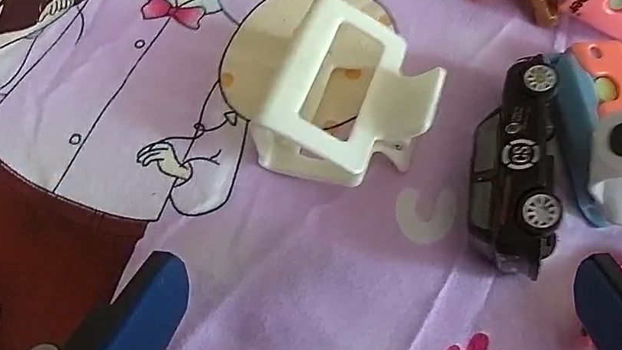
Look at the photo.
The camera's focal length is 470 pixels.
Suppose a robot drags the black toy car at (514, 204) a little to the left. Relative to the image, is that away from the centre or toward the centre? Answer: toward the centre
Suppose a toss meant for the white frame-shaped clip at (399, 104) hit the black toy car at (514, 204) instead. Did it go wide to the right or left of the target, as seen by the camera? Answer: right
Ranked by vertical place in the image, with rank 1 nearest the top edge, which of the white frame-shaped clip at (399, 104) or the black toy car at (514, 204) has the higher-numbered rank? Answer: the black toy car
